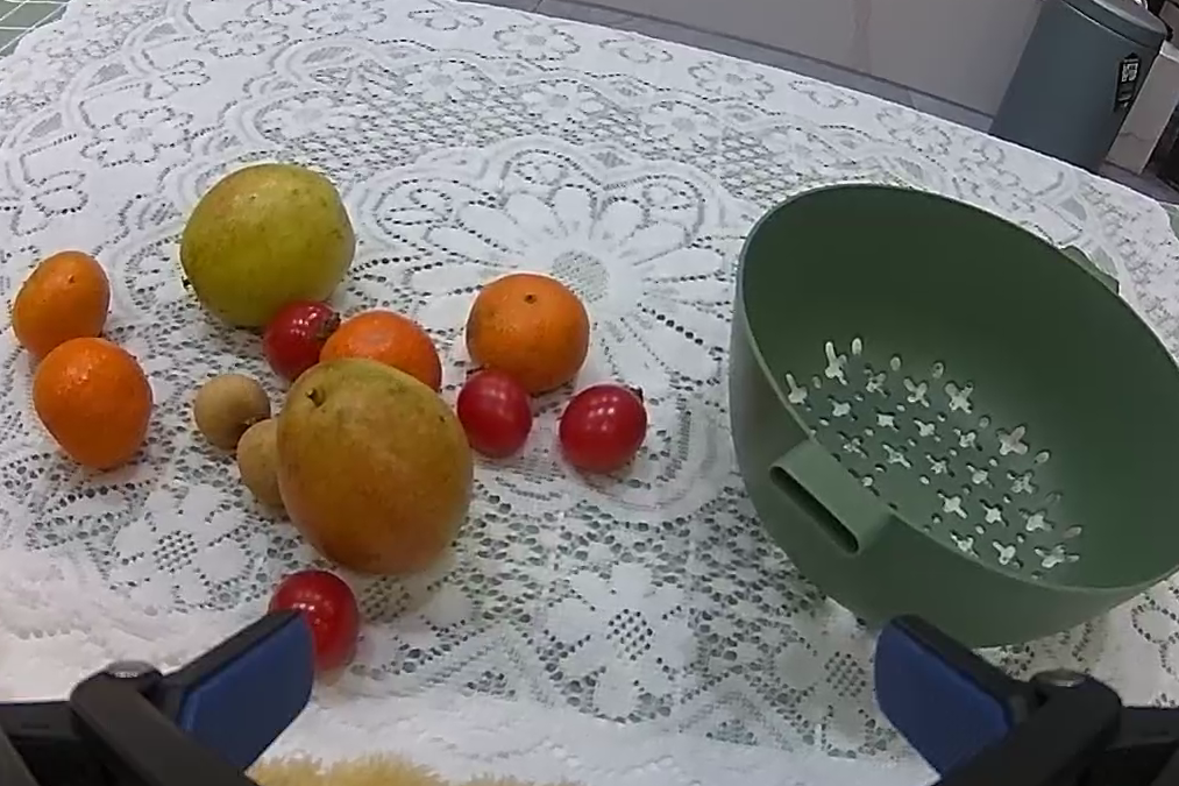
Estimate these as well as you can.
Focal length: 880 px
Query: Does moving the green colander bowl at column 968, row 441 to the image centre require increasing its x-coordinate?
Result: no
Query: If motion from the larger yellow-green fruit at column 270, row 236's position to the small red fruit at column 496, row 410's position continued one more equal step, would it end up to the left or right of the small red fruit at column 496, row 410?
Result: right
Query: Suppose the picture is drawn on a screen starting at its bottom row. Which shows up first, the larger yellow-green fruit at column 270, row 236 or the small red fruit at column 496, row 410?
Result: the small red fruit
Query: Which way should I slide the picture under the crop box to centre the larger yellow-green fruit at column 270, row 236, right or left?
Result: right
